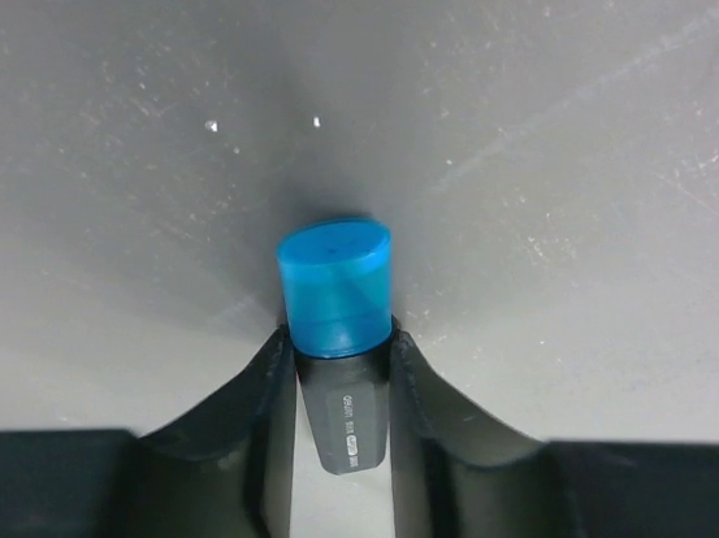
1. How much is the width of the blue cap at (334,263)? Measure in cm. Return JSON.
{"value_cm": 2.5}
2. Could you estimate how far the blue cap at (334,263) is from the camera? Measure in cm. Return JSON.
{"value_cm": 11.0}
